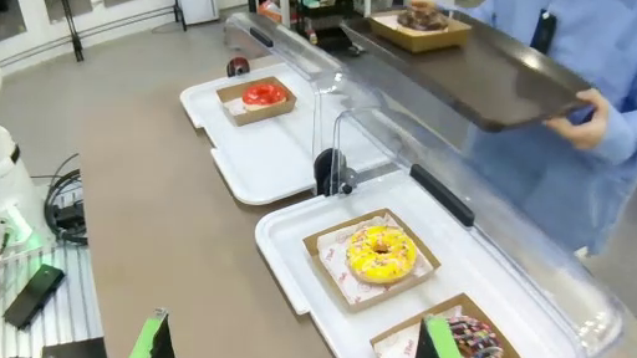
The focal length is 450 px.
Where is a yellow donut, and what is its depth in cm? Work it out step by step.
Position in the image: (381, 252)
Edges: (347, 255), (416, 255)
Size in pixels = 416 - 347 = 69 px
Physical size: about 9.2 cm
Distance = focal length * physical size / size in pixels = 450 * 9.2 / 69 = 60.0 cm
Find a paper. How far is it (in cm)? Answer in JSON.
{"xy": [331, 245], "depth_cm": 63.0}
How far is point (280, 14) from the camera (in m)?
3.493
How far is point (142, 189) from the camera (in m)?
0.782
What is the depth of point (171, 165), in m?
0.824
